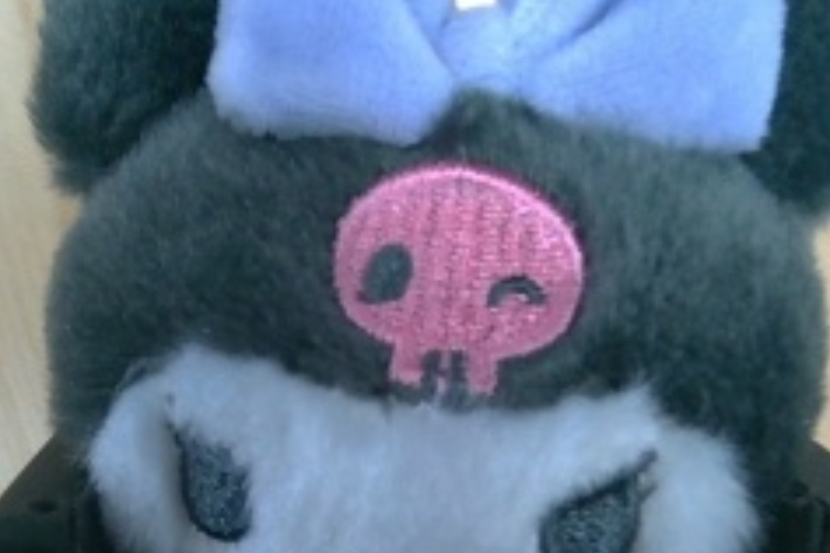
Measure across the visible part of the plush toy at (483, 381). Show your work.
Actual size: about 6.6 cm
Edges: (54, 381), (817, 381)
Size in the image = 817 - 54 = 763 px
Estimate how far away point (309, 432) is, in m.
0.063
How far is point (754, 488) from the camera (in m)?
0.068
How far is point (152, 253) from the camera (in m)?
0.061
